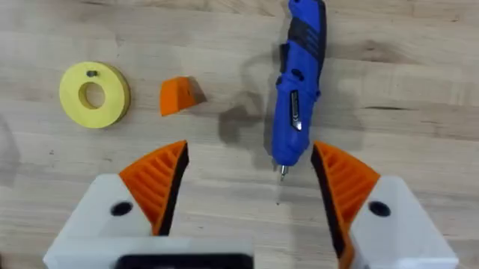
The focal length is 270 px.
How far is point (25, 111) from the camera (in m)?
0.39
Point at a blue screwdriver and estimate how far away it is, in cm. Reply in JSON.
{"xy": [301, 51], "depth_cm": 32.3}
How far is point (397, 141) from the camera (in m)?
0.38
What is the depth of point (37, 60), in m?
0.38
